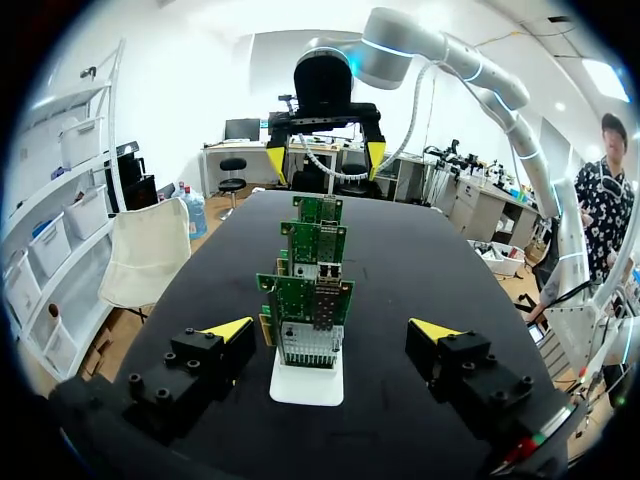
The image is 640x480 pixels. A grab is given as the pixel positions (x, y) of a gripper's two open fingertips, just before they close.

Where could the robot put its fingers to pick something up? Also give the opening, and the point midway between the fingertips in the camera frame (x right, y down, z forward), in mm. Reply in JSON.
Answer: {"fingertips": [[255, 304], [356, 289]], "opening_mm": 72, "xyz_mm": [-15, 36, 139]}

